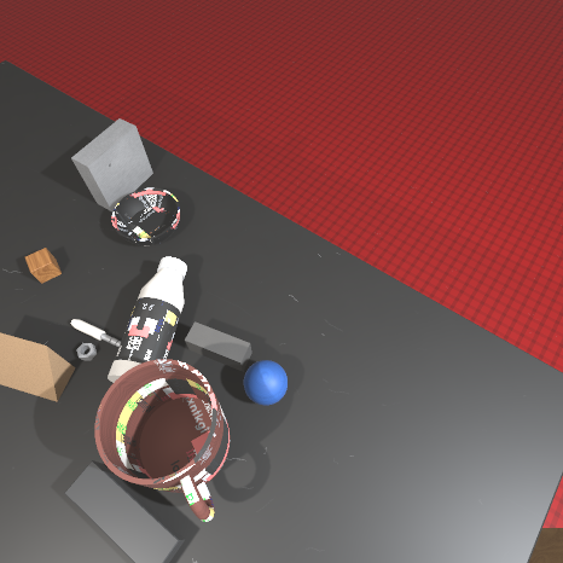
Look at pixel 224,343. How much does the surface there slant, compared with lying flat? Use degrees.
0

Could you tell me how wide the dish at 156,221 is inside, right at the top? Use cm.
8

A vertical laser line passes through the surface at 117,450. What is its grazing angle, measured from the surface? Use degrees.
0

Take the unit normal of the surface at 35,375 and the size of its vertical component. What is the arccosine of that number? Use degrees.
59

